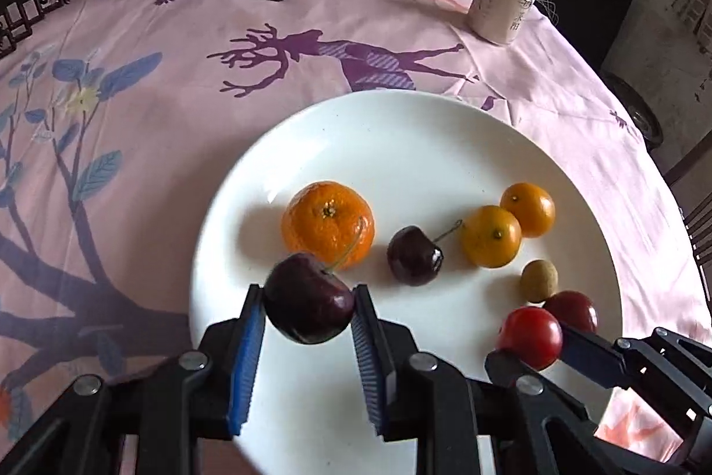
Prompt: With a depth crop keeping only points closer than some threshold, which of the small tan fruit @ (x=540, y=275) or the dark cherry @ (x=307, y=302) could be kept while the other is removed?
(A) the dark cherry (B) the small tan fruit
Response: (A) the dark cherry

Prompt: Which vertical edge of the picture, left or right, is furthest from the small tan fruit @ (x=540, y=275)?
(A) right (B) left
Response: (B) left

Prompt: To move the view from the orange fruit @ (x=327, y=220) over to the small tan fruit @ (x=540, y=275), should the frame pan right or left?
(A) left (B) right
Response: (B) right

Prompt: If a cord tied at the lens exactly reached the small tan fruit @ (x=540, y=275), would it be too short for the dark cherry @ (x=307, y=302)?
(A) no (B) yes
Response: (A) no

